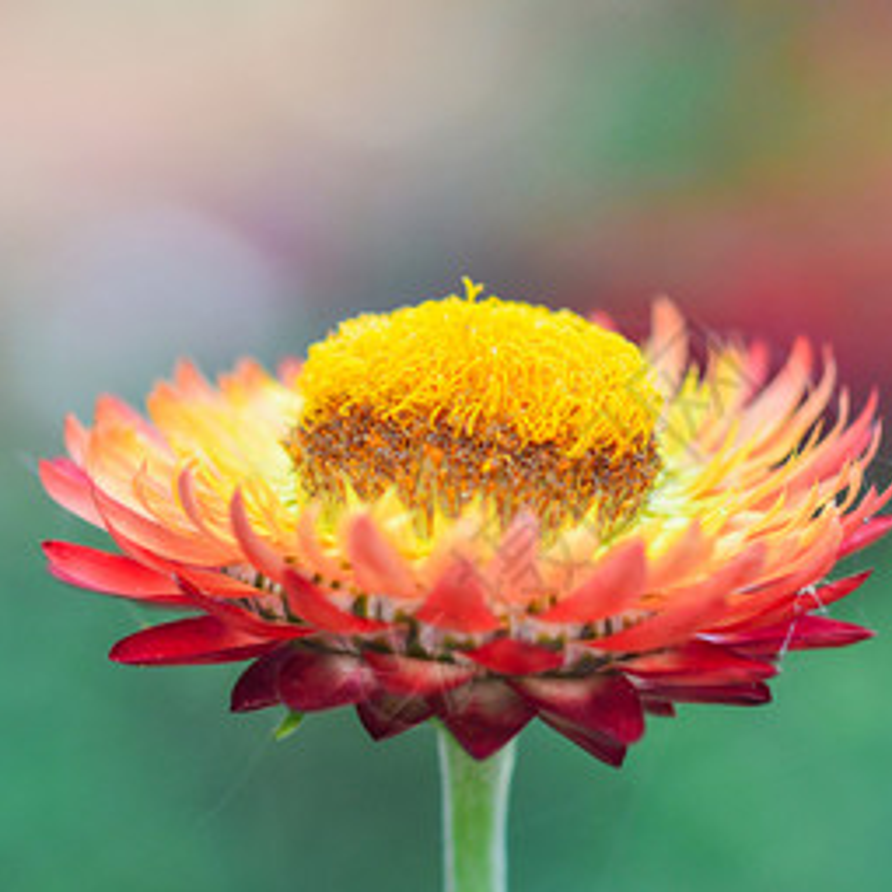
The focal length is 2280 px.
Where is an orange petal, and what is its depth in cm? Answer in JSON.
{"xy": [110, 575], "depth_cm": 13.8}
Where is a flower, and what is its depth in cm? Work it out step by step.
Position in the image: (484, 522)
Edges: (50, 543), (890, 522)
Span in pixels = √((890 - 50)² + (543 - 522)²) = 840 px
Actual span ≈ 5.2 cm
Distance from the camera = focal length · actual span / span in pixels = 2280 · 5.2 / 840 = 14.1 cm
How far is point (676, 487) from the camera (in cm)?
15.8
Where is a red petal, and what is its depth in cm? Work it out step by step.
Position in the image: (687, 606)
Edges: (596, 648), (764, 557)
Span in pixels = √((764 - 596)² + (648 - 557)²) = 191 px
Actual span ≈ 1.1 cm
Distance from the camera = focal length · actual span / span in pixels = 2280 · 1.1 / 191 = 13.1 cm
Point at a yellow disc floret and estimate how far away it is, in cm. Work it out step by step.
Position in the image: (480, 411)
Edges: (302, 397), (655, 425)
Span in pixels = √((655 - 302)² + (425 - 397)²) = 354 px
Actual span ≈ 2.2 cm
Distance from the camera = focal length · actual span / span in pixels = 2280 · 2.2 / 354 = 14.2 cm
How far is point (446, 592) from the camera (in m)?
0.12
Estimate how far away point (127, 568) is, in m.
0.14
